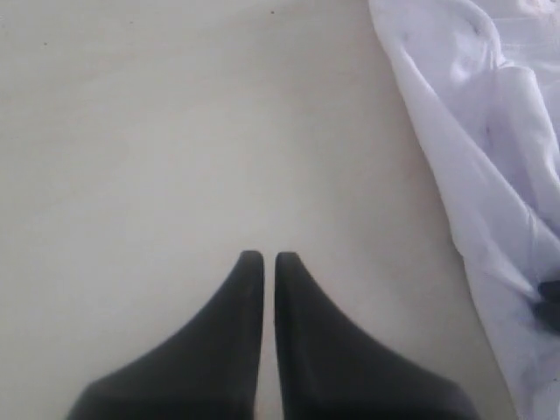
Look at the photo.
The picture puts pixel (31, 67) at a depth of 0.218 m.
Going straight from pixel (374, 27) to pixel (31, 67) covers 0.185 m.
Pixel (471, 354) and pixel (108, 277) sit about 0.174 m from each other.
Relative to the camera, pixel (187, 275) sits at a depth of 0.198 m.
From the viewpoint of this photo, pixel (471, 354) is 0.211 m away.
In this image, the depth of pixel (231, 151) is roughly 0.220 m.
